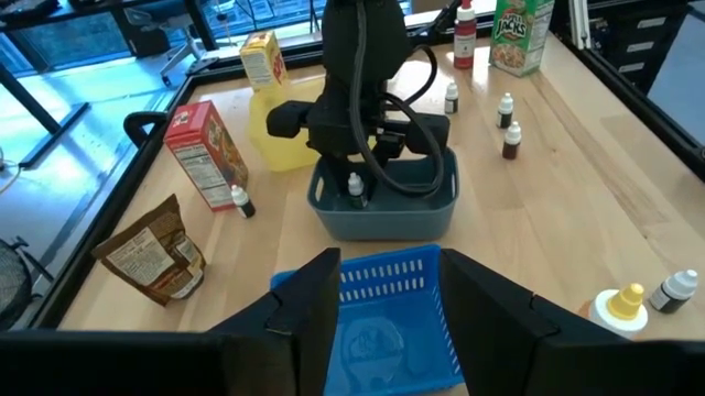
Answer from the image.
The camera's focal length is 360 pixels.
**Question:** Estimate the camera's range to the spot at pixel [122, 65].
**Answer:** Its depth is about 341.2 cm.

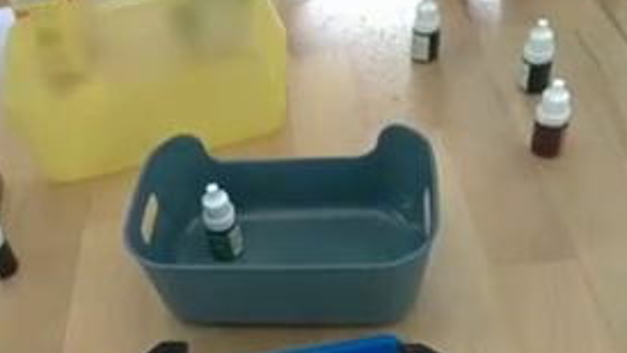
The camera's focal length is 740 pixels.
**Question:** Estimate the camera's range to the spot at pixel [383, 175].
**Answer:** Its depth is about 43.0 cm.

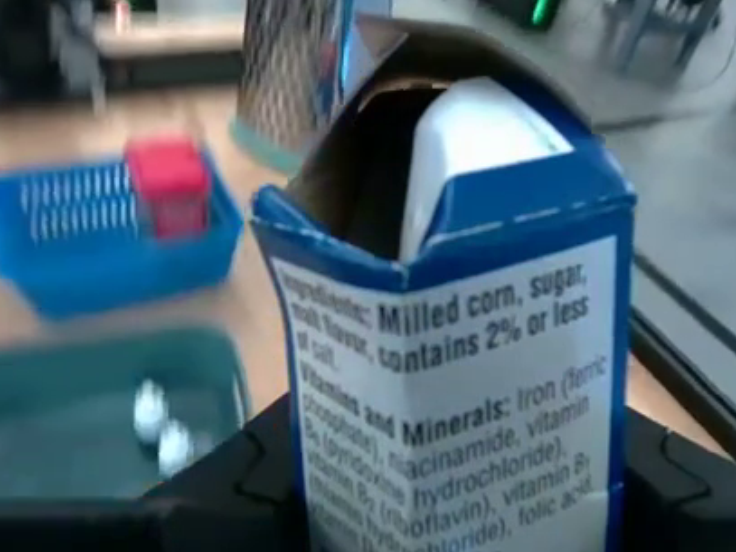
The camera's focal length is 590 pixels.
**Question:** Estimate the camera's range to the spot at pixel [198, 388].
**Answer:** Its depth is about 36.3 cm.

